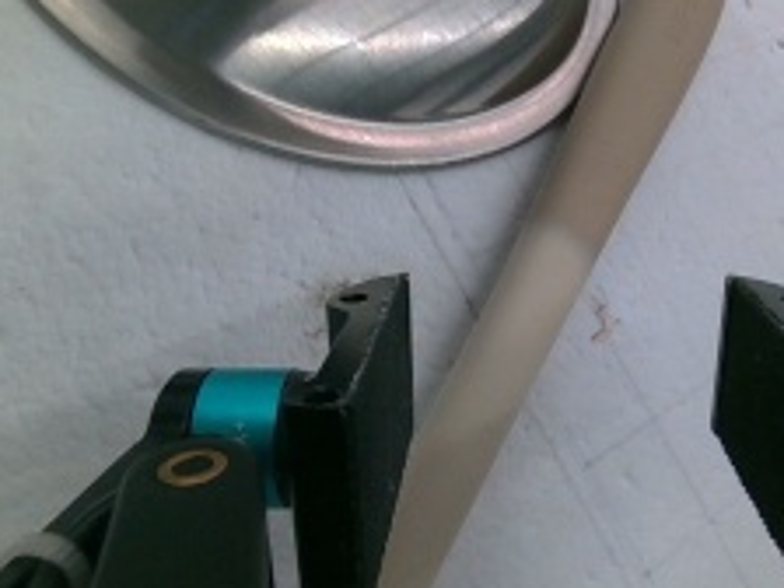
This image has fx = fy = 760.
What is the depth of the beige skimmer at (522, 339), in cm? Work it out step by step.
Physical size ≈ 1.5 cm
Endpoints: (479, 317), (548, 352)
Apparent size = √((548 − 479)² + (352 − 317)²) = 77 px
Distance = focal length × physical size ÷ apparent size = 760 × 1.5 ÷ 77 = 14.8 cm
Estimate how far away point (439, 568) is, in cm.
13.2
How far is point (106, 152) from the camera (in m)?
0.13
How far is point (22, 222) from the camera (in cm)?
12.3
